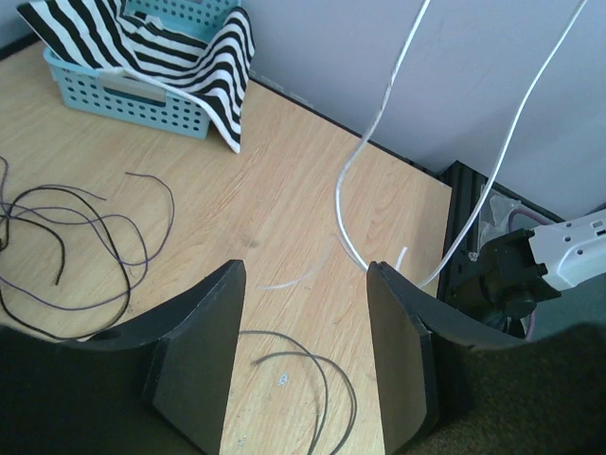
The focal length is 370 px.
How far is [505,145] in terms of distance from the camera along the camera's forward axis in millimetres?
656

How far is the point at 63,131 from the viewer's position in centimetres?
48.3

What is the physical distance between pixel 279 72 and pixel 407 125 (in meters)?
0.27

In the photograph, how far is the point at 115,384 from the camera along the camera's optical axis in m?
0.05

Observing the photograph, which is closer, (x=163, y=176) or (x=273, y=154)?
(x=163, y=176)

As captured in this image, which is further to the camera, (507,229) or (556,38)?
(507,229)

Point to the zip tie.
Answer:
(286, 284)

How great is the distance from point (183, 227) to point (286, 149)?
22.0 centimetres

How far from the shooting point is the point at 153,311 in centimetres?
9.2

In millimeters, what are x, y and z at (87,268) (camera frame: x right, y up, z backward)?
(-237, -44, -403)

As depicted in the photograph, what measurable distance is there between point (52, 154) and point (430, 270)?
1.777 feet

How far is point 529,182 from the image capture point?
71.7 cm

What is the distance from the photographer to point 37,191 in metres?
0.43

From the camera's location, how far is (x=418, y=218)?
612 mm

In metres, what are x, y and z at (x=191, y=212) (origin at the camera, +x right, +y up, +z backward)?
(-0.145, 0.020, -0.482)

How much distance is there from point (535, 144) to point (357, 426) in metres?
0.57

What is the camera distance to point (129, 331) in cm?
7.7

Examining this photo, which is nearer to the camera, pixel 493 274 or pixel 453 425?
pixel 453 425
